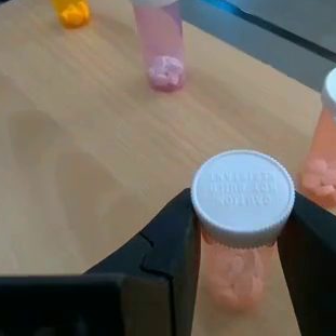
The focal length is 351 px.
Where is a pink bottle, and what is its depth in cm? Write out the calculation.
Position in the image: (158, 27)
Edges: (138, 29), (182, 28)
Size in pixels = √((182 − 138)² + (29 − 28)²) = 44 px
Actual size ≈ 2.3 cm
Depth = focal length × actual size ÷ size in pixels = 351 × 2.3 ÷ 44 = 18.3 cm
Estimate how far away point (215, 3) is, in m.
2.086
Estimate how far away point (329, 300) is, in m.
0.067
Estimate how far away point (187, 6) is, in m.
2.079
